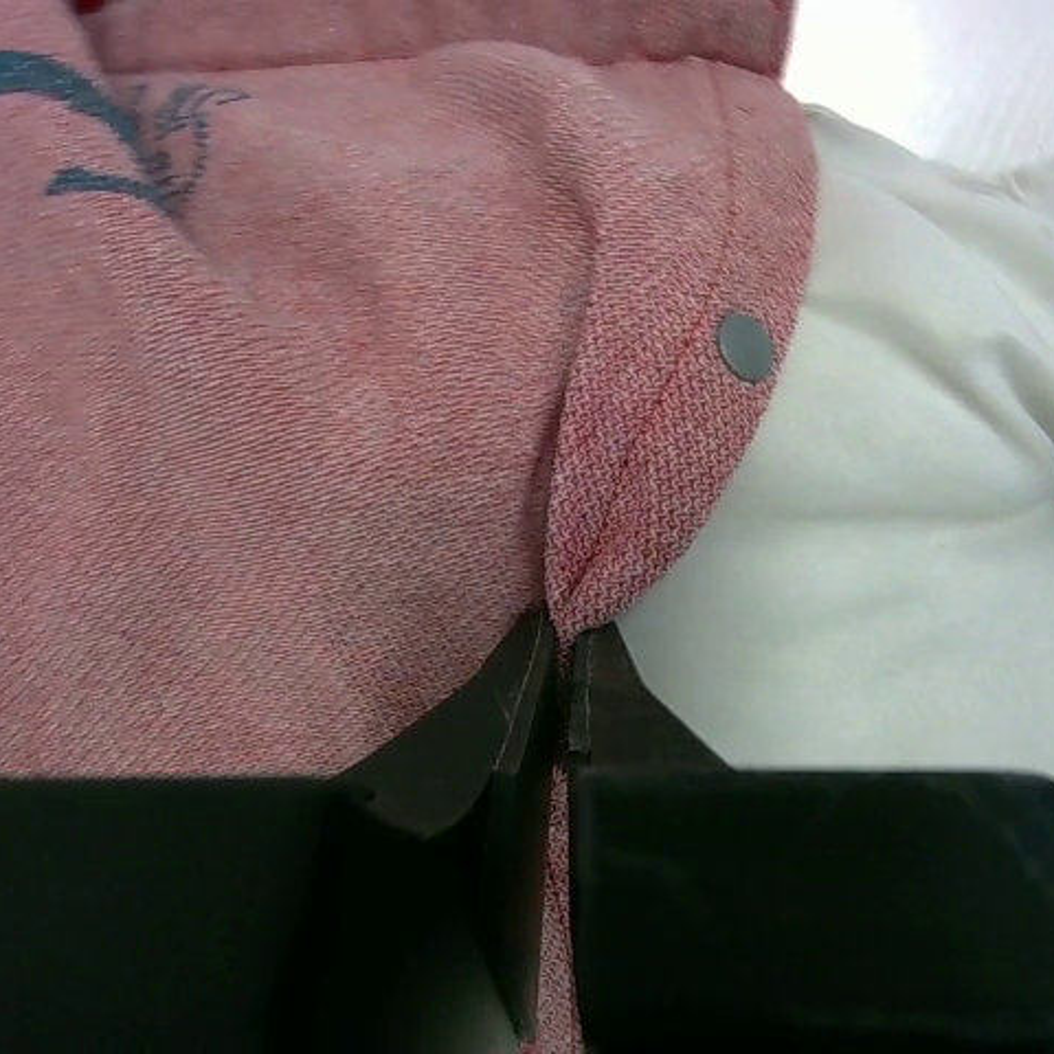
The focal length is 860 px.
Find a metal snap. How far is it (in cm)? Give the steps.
Location: (745, 343)
Endpoints: (725, 320), (767, 376)
Apparent size = √((767 - 725)² + (376 - 320)²) = 70 px
Physical size ≈ 1.1 cm
Depth = focal length · physical size / apparent size = 860 · 1.1 / 70 = 13.5 cm
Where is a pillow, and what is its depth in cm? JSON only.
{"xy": [945, 596], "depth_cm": 16.0}
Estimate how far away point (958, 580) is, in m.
0.161
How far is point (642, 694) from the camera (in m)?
0.104
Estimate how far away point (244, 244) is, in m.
0.150
